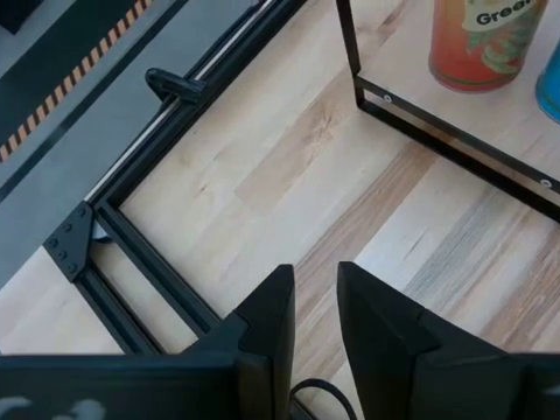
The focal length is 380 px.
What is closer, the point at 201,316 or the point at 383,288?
the point at 383,288

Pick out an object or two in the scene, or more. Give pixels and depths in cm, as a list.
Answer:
- orange can (478,41): 23.6 cm

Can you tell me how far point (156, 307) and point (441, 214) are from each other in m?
0.257

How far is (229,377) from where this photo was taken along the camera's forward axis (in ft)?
0.115

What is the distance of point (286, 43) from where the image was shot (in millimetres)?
407

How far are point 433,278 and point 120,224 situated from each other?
281 mm

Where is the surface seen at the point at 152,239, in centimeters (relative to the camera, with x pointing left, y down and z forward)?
(12.4, 2.9, 36.6)

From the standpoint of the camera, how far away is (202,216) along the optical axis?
14.20 inches

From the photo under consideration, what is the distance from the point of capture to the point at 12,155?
1729 millimetres

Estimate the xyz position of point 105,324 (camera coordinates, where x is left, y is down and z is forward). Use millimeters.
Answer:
(154, 102, 331)

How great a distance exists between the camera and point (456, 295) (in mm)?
277

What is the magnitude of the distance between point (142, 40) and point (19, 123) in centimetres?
70.3

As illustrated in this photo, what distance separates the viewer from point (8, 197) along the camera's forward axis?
1637 millimetres

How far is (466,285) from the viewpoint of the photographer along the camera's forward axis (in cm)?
27.8

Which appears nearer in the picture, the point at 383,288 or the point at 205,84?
the point at 383,288

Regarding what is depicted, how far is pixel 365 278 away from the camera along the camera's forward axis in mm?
92

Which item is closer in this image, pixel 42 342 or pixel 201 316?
pixel 201 316

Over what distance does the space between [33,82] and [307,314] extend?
2.093 m
